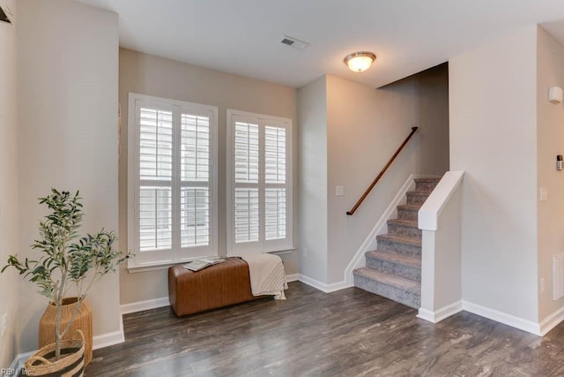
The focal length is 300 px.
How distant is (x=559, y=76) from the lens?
290cm

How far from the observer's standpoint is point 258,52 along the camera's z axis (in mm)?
3145

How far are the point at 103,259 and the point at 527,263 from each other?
11.5 ft

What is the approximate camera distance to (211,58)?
10.8ft

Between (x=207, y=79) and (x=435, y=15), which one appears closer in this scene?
(x=435, y=15)

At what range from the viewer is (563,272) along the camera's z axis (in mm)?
2924

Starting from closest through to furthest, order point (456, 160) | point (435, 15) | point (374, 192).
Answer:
point (435, 15), point (456, 160), point (374, 192)

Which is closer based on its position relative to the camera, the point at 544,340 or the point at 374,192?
the point at 544,340

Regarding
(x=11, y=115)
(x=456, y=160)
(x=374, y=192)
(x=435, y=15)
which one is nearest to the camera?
(x=11, y=115)

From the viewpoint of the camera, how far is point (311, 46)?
301cm

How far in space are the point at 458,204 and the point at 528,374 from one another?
1.55m

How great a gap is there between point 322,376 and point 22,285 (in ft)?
7.31

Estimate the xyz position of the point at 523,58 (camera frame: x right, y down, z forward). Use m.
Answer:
(2.17, -1.17, 2.68)

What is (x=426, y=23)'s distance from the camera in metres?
2.58

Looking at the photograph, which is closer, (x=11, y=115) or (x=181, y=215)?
(x=11, y=115)

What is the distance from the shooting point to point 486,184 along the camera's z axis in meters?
2.93

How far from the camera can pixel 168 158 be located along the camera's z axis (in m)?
3.24

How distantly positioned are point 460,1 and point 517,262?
7.55 ft

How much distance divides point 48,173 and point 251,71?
7.84 ft

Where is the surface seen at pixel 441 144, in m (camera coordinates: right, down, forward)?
(2.69, -0.74, 4.98)

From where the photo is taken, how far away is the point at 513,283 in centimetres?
275

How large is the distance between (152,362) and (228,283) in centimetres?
110

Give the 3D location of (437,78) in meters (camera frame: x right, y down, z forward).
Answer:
(2.49, -1.77, 4.75)
